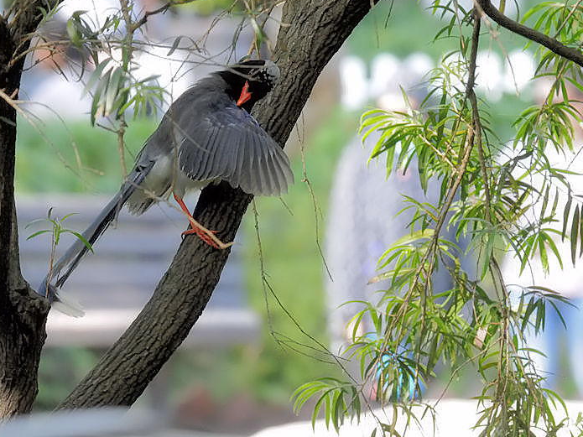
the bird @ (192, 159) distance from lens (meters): 1.988
